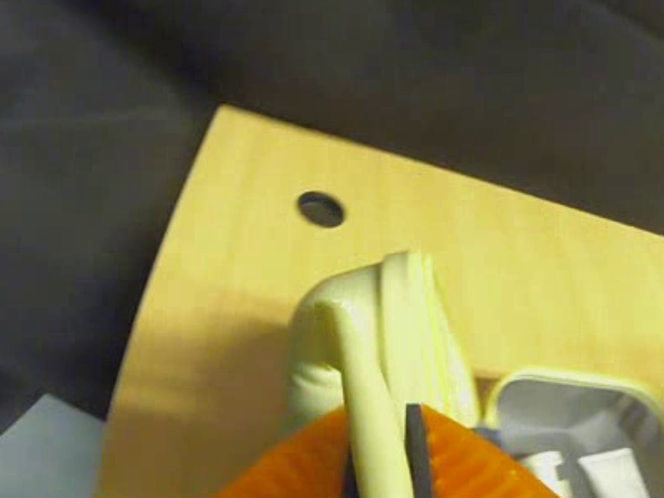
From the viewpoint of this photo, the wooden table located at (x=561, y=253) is 27.4 inches away.
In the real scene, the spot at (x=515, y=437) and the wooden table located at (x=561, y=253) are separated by 13.6 inches, point to point.
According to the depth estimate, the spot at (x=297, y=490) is 4.1 inches from the camera.
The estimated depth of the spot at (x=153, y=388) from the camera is 15.2 inches.
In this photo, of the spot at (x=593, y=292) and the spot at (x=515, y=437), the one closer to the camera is the spot at (x=515, y=437).
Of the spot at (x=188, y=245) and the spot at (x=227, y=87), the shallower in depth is the spot at (x=188, y=245).
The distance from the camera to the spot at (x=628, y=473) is 16.4 inches.
